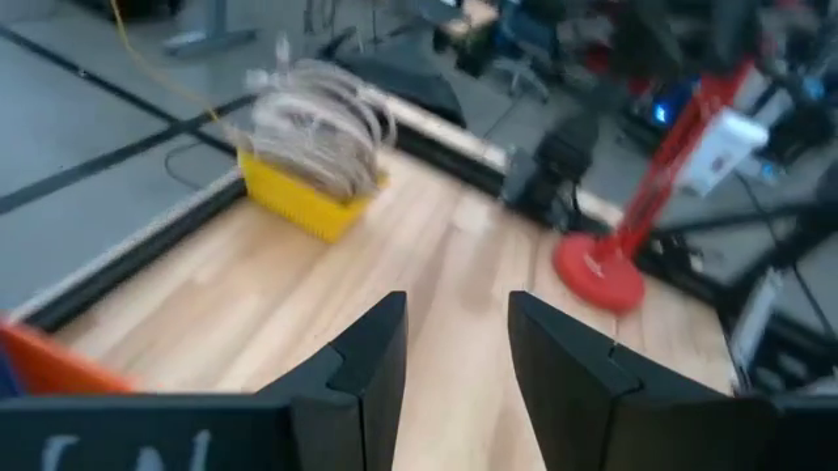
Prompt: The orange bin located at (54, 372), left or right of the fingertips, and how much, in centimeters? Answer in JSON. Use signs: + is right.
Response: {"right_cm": -26.4}

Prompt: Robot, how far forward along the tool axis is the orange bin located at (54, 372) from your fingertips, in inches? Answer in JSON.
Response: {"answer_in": 5.6}

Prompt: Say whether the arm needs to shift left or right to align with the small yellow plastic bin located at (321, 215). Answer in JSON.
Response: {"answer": "left"}

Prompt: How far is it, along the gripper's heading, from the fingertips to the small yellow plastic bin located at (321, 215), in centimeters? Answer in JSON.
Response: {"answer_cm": 39.8}

